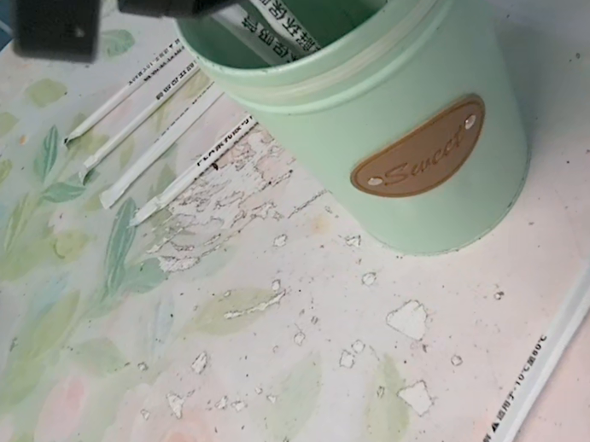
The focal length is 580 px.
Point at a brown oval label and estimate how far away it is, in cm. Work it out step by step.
Pixel: (429, 154)
Endpoints: (368, 193), (483, 120)
Span in the image = √((483 − 368)² + (193 − 120)²) = 136 px
Real span ≈ 5.6 cm
Distance from the camera = focal length × real span ÷ span in the image = 580 × 5.6 ÷ 136 = 23.9 cm
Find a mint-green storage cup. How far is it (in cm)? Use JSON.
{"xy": [394, 107], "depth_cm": 21.0}
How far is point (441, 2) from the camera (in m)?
0.19
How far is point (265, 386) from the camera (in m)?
0.31
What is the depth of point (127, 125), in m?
0.44
